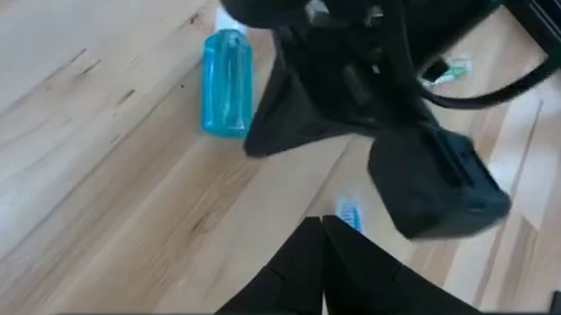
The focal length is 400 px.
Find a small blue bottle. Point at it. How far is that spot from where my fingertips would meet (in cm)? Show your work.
Where the fingertips would meet: at (325, 228), depth ≈ 11.0 cm
Small blue bottle: at (228, 66), depth ≈ 25.7 cm
Forward = object depth − fingertip depth = 25.7 − 11.0 = 14.7 cm
Right of the fingertips ≈ -4.9 cm
Down from the fingertips ≈ -8.0 cm
Distance = √(forward² + right² + down²) = √(14.7² + (-4.9)² + (-8.0)²) = 17.4 cm
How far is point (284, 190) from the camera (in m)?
0.27
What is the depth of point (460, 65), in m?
0.40
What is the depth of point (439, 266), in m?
0.32
